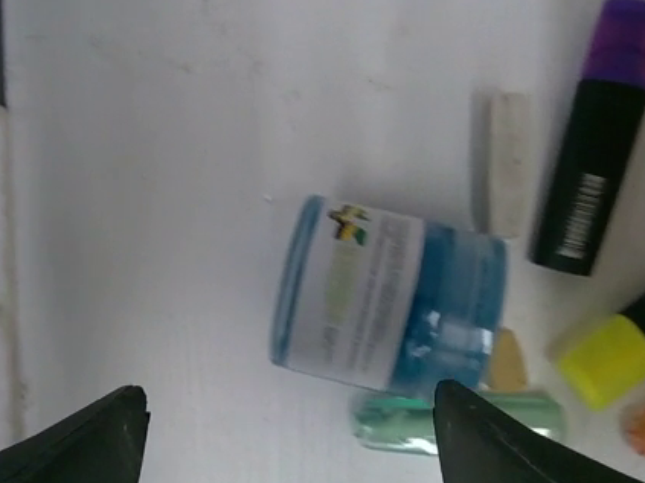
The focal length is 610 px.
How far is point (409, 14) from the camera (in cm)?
24.2
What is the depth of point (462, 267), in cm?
19.4
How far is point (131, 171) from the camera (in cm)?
25.6
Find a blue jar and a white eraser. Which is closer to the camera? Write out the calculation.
Blue jar: pixel (391, 299), depth ≈ 18.9 cm
White eraser: pixel (510, 175), depth ≈ 22.7 cm
Depths: 18.9 < 22.7
Answer: blue jar
